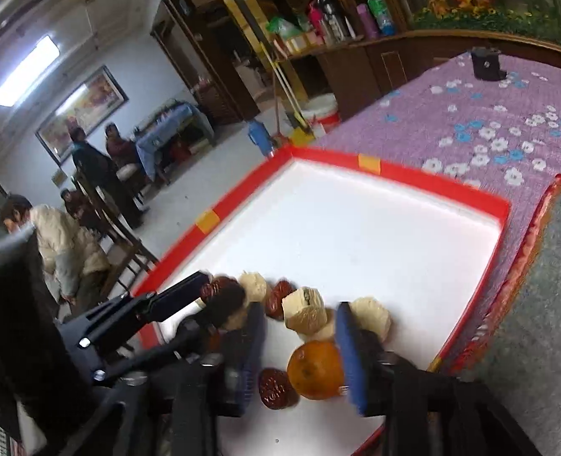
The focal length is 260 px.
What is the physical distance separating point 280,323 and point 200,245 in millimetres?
152

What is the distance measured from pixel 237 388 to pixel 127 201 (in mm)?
3360

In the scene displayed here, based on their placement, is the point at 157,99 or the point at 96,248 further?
the point at 157,99

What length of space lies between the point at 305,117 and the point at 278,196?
1.837 meters

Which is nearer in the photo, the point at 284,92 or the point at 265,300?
the point at 265,300

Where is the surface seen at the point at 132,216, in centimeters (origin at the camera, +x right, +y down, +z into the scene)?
(-187.8, -17.5, 289.3)

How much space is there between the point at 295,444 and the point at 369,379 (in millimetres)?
90

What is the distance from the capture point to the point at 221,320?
141mm

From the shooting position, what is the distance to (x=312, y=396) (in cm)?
11.4

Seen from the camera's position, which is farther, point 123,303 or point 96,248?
point 96,248

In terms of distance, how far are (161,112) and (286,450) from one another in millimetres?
4951

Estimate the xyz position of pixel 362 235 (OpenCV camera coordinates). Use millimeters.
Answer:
(66, 6, 199)

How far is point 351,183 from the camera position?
25.0 centimetres

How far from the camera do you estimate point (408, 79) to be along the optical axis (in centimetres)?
118.1

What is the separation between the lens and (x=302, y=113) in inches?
75.12

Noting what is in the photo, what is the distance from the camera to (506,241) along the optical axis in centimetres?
13.9

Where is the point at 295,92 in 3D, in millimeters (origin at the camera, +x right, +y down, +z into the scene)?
(111, -1150, 1976)

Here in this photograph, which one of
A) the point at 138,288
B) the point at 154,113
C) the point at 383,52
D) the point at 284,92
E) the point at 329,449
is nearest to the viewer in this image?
the point at 329,449

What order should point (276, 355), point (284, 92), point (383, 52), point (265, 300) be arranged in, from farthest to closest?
point (284, 92)
point (383, 52)
point (265, 300)
point (276, 355)

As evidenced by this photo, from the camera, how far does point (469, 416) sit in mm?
40

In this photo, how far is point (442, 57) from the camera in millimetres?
924

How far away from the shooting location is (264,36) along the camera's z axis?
5.454ft

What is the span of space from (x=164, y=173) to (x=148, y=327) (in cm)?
373.0
